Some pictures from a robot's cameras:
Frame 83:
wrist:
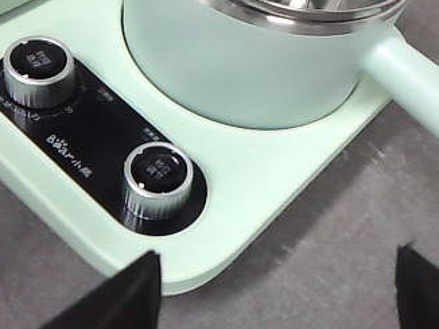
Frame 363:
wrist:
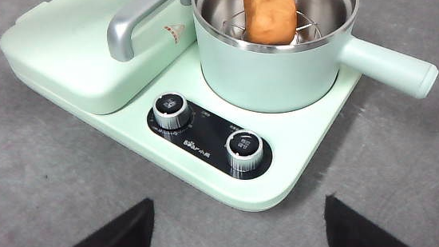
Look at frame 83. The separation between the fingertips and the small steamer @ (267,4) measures 6.6 inches.
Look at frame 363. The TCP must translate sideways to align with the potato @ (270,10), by 1.2 inches right.
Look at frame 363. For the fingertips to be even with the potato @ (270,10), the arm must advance 9.7 inches.
